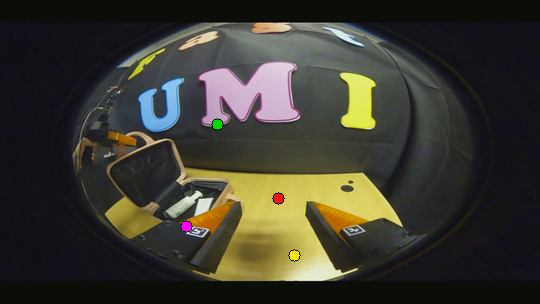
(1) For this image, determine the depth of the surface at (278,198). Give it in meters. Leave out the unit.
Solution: 0.460
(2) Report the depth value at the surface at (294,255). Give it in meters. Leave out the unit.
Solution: 0.238
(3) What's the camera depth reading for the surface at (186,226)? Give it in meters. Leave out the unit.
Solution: 0.072
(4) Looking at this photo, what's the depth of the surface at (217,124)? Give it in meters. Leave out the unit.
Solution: 0.476
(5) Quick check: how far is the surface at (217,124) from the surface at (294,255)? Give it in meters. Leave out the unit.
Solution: 0.545
